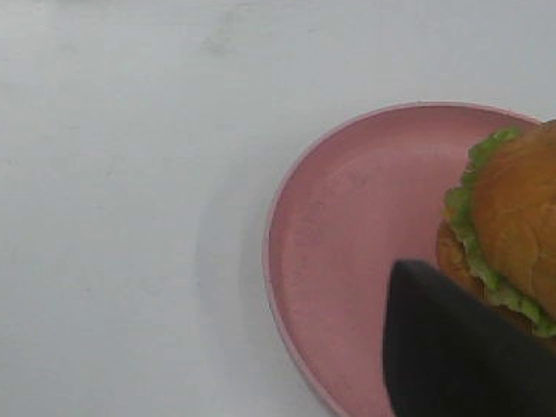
**Which way should the end effector shift to line up with the burger at (546, 230), left or right? Use a full sentence.**
Compared with the jaws, the burger at (546, 230) is off to the right.

**Which way should the end effector shift to line up with the round pink plate at (357, 208), left or right? Use a full sentence.**
Compared with the jaws, the round pink plate at (357, 208) is off to the right.

**How far past the fingertips, in the pointing direction, is the round pink plate at (357, 208), in centimeters? Use a full sentence.**
The remaining forward travel before the fingers are even with the round pink plate at (357, 208) is 26.3cm.

**Along the approach vector, what's the offset from the TCP to the burger at (546, 230), in centimeters? Use a full sentence.**
Ignoring sideways offset, the burger at (546, 230) is ahead of the fingertips along the tool axis by 16.1cm.

